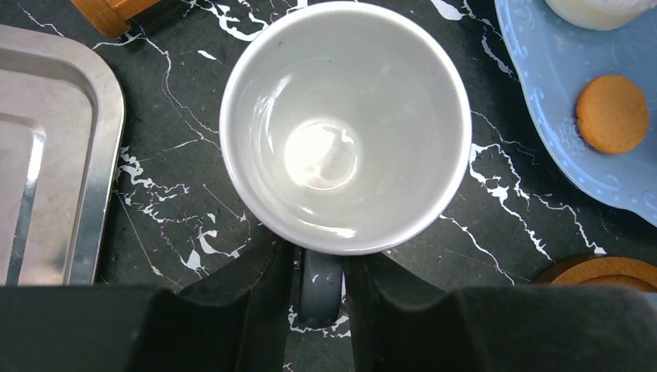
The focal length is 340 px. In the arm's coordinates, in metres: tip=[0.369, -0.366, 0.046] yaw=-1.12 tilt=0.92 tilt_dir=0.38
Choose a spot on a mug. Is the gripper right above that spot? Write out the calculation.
Mug: at (345, 124)
Where the gripper would land: (317, 229)
Offset right in the image ~ 0.008 m
Offset up in the image ~ 0.039 m
Image right, in the arm's axes = (cos(yaw), sin(yaw)) = (cos(-1.12), sin(-1.12)) = (0.436, -0.900)
Image up, in the arm's axes = (-sin(yaw), cos(yaw)) = (0.900, 0.436)
Move = offset right * image right + offset up * image up = 0.008 * (0.436, -0.900) + 0.039 * (0.900, 0.436) = (0.039, 0.010) m
Target = tip + move = (0.369, -0.366) + (0.039, 0.010) = (0.408, -0.356) m
Distance to move = sqrt(0.039**2 + 0.010**2) = 0.040 m
Lined up (within 0.02 m)? 0.040 >= 0.02, so no
